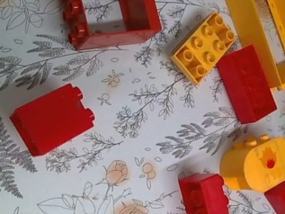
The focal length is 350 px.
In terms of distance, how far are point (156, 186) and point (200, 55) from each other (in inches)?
4.47

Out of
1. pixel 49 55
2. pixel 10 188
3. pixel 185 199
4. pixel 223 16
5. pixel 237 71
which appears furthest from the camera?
pixel 223 16

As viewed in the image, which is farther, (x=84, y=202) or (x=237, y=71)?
(x=237, y=71)

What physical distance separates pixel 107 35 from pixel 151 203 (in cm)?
13.1

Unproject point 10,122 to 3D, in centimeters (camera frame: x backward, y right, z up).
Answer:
(-23.5, -8.7, -1.1)

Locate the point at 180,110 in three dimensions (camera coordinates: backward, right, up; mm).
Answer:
(-297, 32, -3)

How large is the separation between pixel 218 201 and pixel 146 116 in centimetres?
8.7

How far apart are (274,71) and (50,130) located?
207 mm

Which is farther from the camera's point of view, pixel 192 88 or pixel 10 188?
pixel 192 88

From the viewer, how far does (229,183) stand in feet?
0.987

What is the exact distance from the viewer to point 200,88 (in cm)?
31.0

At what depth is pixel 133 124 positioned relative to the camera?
0.275 metres

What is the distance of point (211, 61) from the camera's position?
29.4 centimetres

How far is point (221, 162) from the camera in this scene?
1.005ft

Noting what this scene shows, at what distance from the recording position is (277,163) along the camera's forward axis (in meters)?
0.295

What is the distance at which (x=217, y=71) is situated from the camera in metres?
0.322

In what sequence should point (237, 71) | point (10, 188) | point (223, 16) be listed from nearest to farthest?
point (10, 188) → point (237, 71) → point (223, 16)

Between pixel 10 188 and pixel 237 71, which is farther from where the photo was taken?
pixel 237 71

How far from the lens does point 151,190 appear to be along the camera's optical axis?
0.895 feet

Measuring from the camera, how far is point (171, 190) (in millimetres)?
280

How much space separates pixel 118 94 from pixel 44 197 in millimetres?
93

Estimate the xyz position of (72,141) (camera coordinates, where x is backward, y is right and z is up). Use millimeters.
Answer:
(-251, -50, -25)

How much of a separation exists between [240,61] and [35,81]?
172 mm
